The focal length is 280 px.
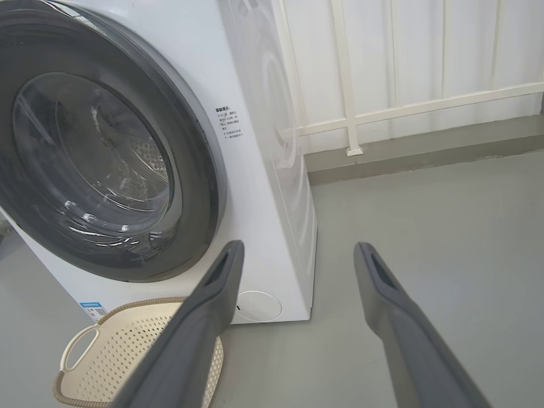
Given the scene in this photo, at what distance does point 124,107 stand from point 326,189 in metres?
0.873

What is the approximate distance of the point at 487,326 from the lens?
492 mm

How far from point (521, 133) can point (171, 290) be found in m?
1.329

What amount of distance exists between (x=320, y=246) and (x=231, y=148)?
1.718ft

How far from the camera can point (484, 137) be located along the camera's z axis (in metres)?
1.042

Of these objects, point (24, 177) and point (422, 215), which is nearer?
point (24, 177)

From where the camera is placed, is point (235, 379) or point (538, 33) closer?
point (235, 379)

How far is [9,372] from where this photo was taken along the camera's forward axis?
73.4cm

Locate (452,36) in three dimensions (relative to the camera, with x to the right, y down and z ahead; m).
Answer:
(0.674, -0.628, 0.972)

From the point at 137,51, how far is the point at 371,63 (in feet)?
3.163

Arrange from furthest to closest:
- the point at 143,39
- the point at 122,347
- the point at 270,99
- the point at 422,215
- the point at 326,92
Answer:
the point at 326,92, the point at 422,215, the point at 122,347, the point at 270,99, the point at 143,39

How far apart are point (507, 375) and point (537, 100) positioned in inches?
46.91

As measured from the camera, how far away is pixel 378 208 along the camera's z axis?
956 millimetres

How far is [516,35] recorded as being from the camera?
0.931 metres

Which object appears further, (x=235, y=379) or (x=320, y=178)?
(x=320, y=178)

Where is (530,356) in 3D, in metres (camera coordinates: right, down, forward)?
(0.435, 0.259, 0.424)

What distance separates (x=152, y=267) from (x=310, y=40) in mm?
954

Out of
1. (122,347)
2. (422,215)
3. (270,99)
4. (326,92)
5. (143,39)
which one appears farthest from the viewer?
(326,92)

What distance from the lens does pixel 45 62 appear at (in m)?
0.401

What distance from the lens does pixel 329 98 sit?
43.69 inches

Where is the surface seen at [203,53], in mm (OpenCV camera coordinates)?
(-90, -198, 368)

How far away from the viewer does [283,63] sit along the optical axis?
66.5cm

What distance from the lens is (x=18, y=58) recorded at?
40.0cm
